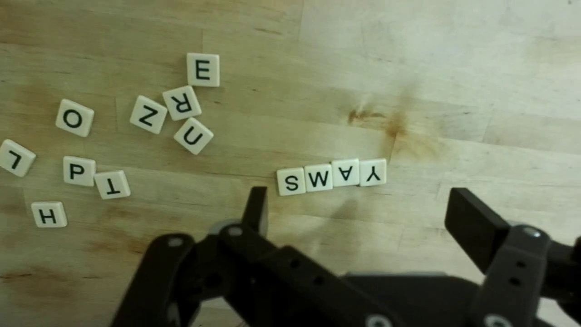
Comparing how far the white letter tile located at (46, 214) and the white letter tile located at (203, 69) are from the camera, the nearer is the white letter tile located at (203, 69).
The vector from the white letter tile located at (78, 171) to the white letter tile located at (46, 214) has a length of 4.2 cm.
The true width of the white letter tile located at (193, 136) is 1.8 cm.
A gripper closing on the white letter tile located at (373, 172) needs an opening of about 1.8 cm.
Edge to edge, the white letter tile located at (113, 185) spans 2.0 cm.
